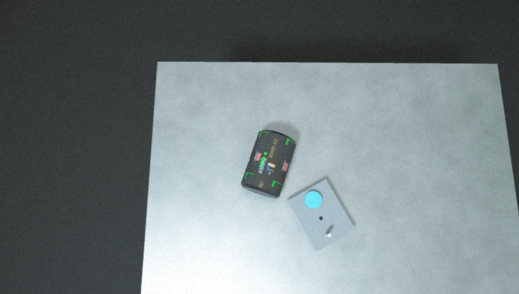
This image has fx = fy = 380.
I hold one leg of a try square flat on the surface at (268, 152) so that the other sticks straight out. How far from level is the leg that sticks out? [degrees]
80 degrees.
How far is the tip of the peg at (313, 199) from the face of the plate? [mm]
9 millimeters.
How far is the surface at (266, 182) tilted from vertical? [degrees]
78 degrees.
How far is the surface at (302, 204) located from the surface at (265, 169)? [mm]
103 millimeters.
